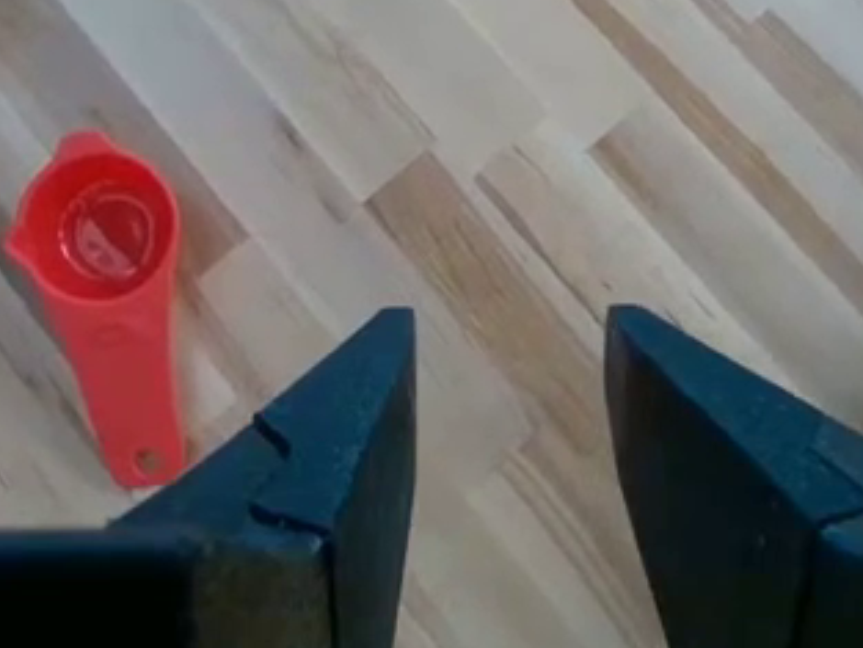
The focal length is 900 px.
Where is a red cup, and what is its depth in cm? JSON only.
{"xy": [97, 219], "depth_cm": 36.5}
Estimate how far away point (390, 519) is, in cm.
7.9
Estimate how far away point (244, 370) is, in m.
0.364
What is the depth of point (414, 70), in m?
0.399
